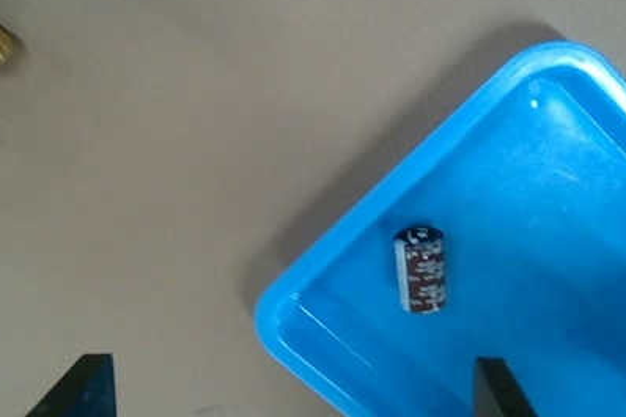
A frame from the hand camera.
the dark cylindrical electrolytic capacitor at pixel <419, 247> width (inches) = 1.1
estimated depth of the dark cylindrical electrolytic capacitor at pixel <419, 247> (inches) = 14.1
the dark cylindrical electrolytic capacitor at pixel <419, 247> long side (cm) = 5.1
